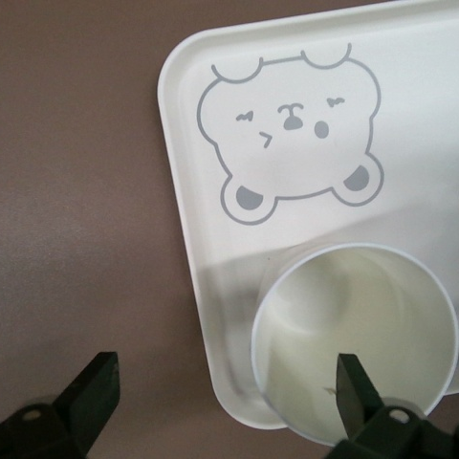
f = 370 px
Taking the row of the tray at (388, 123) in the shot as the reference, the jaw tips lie below it.
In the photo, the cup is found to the right of the gripper.
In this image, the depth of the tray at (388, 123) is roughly 8.2 in.
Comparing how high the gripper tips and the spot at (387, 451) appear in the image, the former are higher.
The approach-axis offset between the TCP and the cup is 1.9 in.
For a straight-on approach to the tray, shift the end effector 3.5 in right and 4.7 in up.
